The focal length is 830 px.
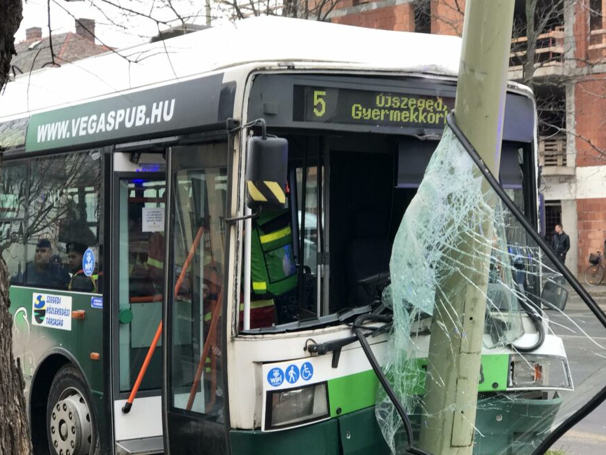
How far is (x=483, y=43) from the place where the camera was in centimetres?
429

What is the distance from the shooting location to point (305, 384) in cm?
447

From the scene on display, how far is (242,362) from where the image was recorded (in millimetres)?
4424

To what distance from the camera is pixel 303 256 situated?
5574 mm

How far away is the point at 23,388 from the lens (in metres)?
3.31

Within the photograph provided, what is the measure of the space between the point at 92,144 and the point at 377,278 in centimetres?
222

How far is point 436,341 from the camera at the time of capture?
4391mm

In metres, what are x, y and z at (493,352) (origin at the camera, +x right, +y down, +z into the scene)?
(1.07, 0.70, 4.68)

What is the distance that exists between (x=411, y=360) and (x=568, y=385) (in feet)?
2.86

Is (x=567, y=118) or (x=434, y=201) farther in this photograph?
(x=567, y=118)

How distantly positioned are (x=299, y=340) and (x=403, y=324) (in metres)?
0.60

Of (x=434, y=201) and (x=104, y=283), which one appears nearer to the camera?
(x=434, y=201)

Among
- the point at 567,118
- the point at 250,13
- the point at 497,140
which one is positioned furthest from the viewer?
the point at 567,118

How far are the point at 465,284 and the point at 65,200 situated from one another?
3276 millimetres

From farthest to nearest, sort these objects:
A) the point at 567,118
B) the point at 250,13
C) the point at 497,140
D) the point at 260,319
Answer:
1. the point at 567,118
2. the point at 250,13
3. the point at 260,319
4. the point at 497,140

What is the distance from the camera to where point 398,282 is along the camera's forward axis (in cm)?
459

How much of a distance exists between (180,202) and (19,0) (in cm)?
200

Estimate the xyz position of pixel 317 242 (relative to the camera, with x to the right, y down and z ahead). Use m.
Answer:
(0.09, 0.10, 5.56)

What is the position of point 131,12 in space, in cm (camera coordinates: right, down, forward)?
(-104, -130, 506)

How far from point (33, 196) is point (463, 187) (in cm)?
370

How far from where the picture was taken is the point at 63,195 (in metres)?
6.24

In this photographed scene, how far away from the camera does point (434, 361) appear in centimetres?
441
